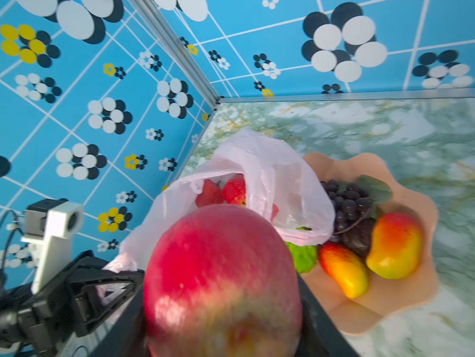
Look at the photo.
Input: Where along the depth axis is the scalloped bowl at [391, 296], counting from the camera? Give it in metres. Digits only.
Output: 0.264
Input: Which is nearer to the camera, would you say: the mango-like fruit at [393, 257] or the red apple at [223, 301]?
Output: red apple
